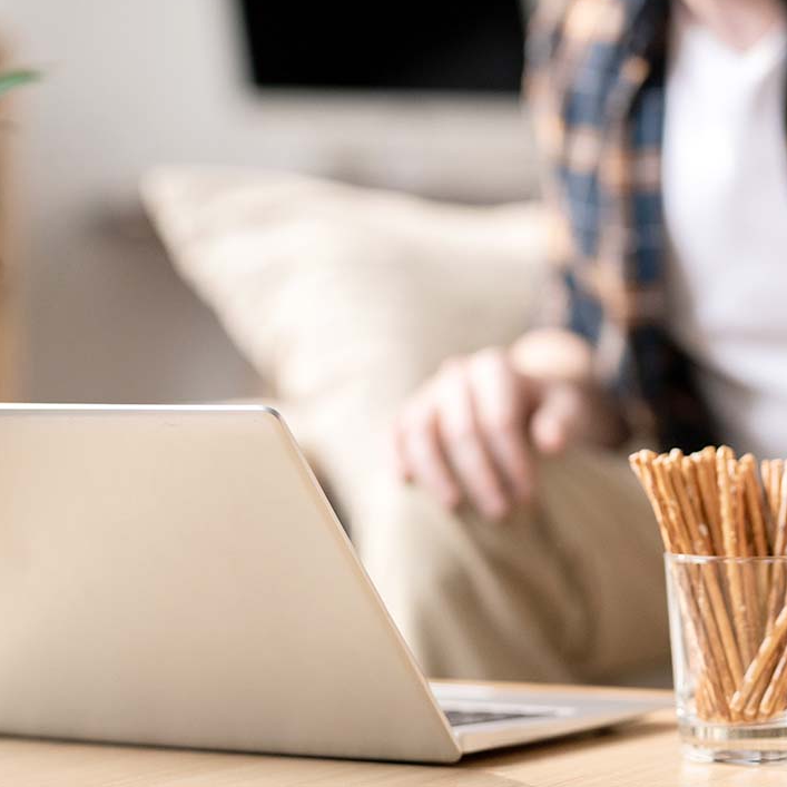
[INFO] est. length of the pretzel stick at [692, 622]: 13cm
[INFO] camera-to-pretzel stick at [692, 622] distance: 115cm
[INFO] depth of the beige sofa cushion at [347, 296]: 223cm
